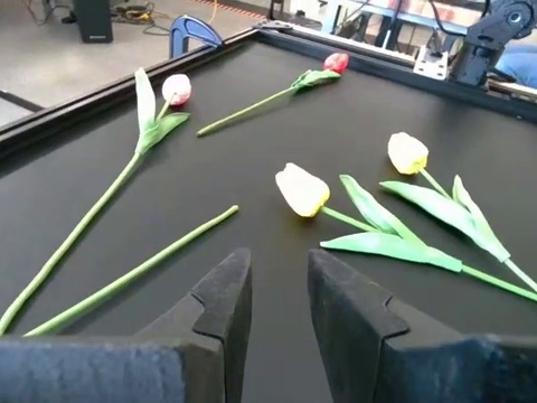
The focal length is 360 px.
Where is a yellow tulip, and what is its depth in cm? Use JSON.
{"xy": [301, 190], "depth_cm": 28.3}
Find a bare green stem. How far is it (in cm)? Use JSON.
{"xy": [141, 269], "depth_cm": 23.3}
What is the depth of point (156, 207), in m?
0.28
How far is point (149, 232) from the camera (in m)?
0.26
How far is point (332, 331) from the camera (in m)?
0.08
